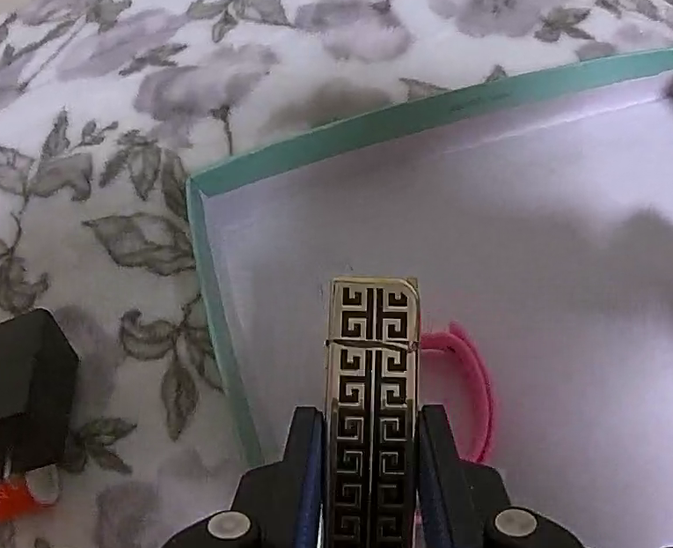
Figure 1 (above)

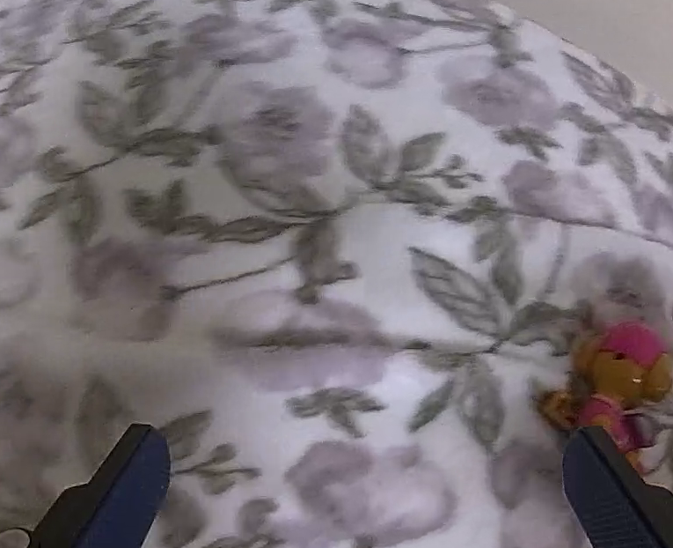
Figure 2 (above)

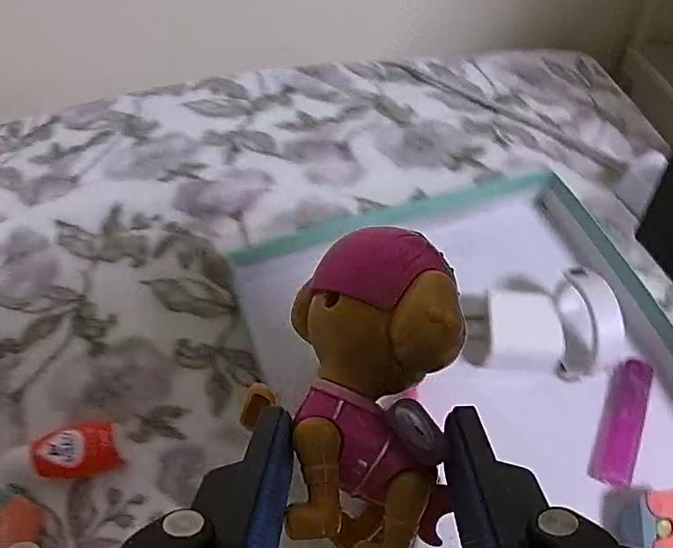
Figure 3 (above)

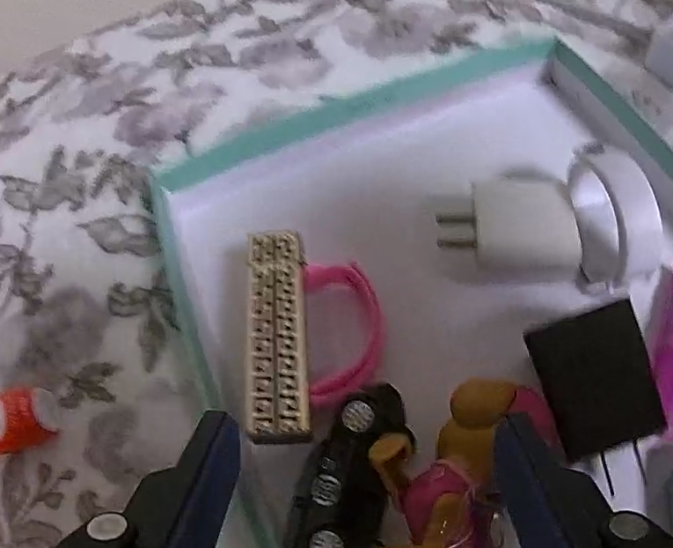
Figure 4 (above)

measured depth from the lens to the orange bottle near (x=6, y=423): 205 mm
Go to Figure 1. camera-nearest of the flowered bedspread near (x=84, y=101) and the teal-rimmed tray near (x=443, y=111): the teal-rimmed tray
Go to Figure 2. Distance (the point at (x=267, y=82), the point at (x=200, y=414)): 182 mm
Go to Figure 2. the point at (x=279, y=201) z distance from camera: 257 mm
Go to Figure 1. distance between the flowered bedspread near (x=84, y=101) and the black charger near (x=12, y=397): 168 mm
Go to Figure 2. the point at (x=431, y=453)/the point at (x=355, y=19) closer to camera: the point at (x=431, y=453)
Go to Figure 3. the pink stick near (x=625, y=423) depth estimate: 261 mm
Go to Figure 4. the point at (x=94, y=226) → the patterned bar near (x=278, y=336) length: 152 mm
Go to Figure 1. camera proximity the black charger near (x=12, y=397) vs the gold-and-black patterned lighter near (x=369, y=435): the gold-and-black patterned lighter
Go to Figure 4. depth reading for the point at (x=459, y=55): 306 mm
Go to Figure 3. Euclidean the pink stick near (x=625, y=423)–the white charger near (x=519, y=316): 87 mm
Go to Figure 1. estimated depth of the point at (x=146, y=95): 244 mm
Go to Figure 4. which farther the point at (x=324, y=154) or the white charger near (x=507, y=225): the point at (x=324, y=154)
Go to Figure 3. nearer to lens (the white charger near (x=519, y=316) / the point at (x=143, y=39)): the white charger near (x=519, y=316)
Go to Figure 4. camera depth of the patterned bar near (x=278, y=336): 186 mm
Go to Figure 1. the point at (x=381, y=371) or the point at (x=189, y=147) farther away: the point at (x=189, y=147)
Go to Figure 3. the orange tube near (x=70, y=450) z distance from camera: 242 mm
